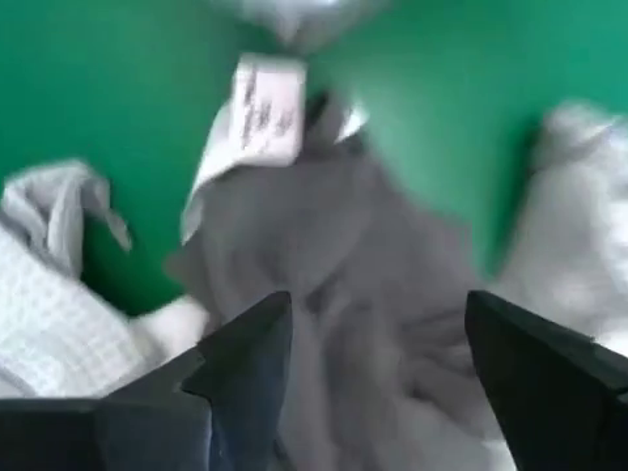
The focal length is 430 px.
Is the camera more than 9 centimetres away from the dark grey towel at column 339, row 262? yes
I'd like to know which is nearer the camera: the spot at column 462, row 449 or the spot at column 195, row 42. spot at column 462, row 449
I'd like to know which is nearer the camera: the spot at column 178, row 152 or the spot at column 343, row 452. spot at column 343, row 452
How far back from the lens is the spot at column 441, row 264? I need it in cm. Just the number. 22.0
